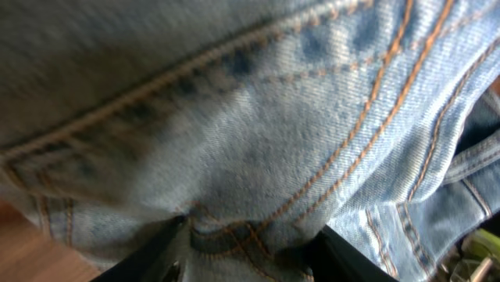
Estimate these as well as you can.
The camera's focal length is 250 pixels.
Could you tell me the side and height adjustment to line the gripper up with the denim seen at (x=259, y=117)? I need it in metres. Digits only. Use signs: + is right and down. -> (0.004, -0.046)
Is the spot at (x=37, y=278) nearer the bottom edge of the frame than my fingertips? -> yes
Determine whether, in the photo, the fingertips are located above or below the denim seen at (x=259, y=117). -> below
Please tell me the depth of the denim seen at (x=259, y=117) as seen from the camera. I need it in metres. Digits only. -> 0.074
